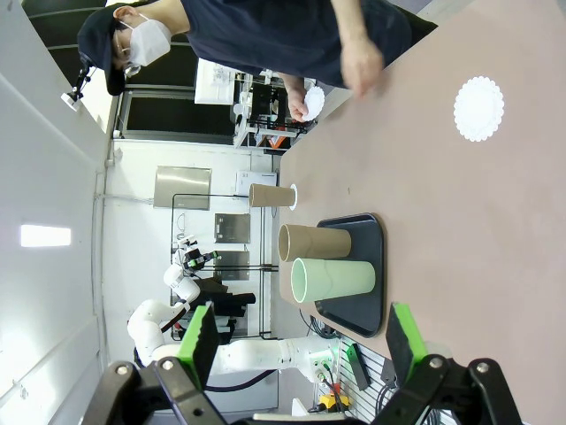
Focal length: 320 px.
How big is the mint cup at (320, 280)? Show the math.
Actual size ≈ 17.3 cm
Endpoints: (291, 279), (374, 284)
Size in the image = √((374 − 291)² + (284 − 279)²) = 83 px
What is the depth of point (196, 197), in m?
4.480
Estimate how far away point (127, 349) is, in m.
4.069
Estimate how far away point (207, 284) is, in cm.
418.6
